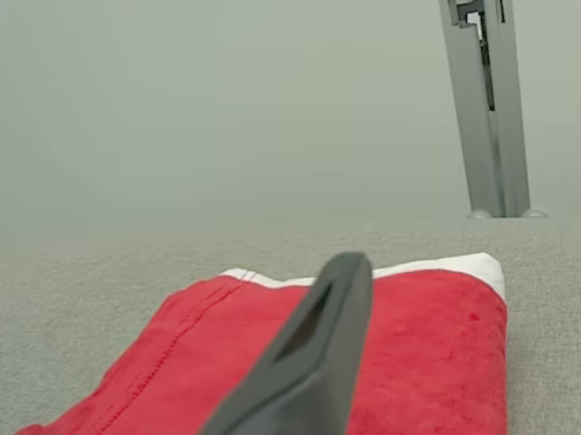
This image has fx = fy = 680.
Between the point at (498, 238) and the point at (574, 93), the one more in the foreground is the point at (498, 238).
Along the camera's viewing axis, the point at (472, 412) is 10.6 in out.
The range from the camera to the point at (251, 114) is 35.7 in.
